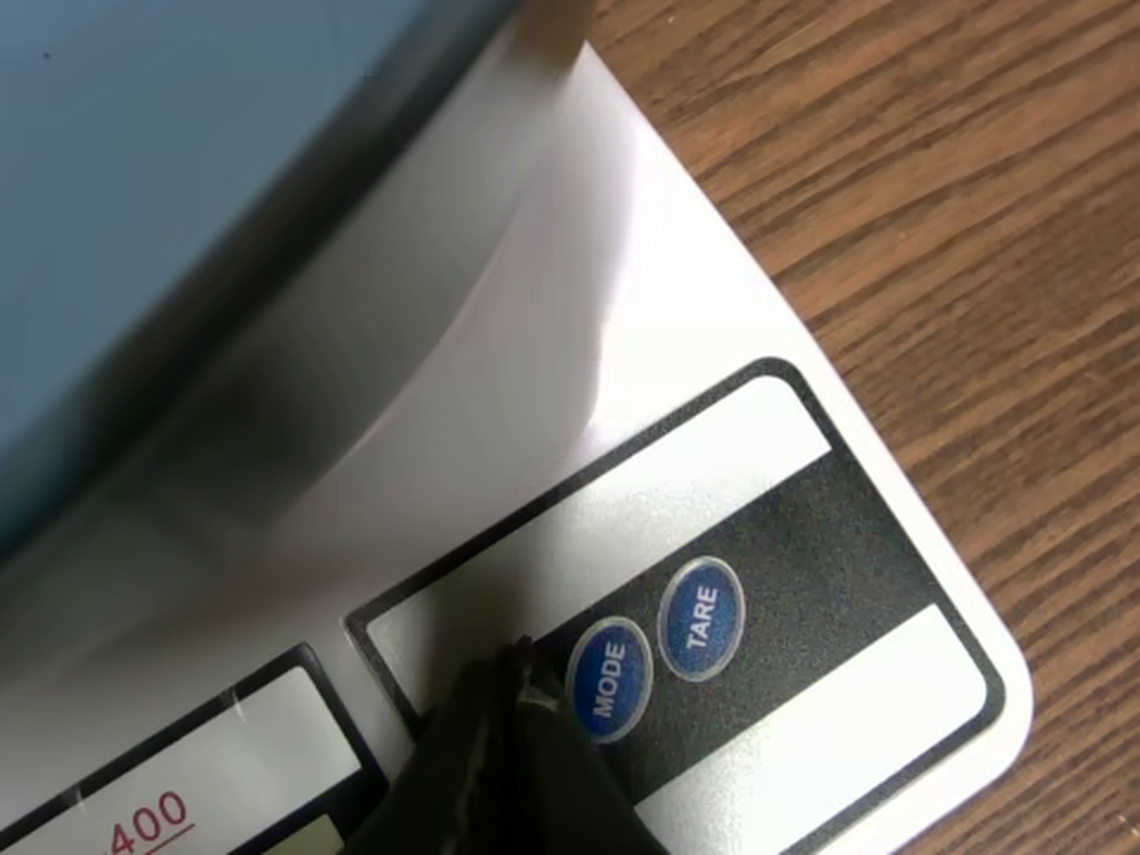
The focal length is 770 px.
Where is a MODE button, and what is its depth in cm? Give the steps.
Position in the image: (604, 678)
Opposite edges: (611, 618), (611, 742)
Span in pixels = 742 − 618 = 124 px
True span ≈ 1.6 cm
Distance = focal length × true span ÷ span in pixels = 770 × 1.6 ÷ 124 = 9.9 cm
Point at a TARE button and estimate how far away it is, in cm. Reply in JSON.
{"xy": [701, 621], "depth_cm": 10.0}
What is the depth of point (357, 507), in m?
0.103
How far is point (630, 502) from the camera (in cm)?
10.1
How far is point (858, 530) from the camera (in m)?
0.102
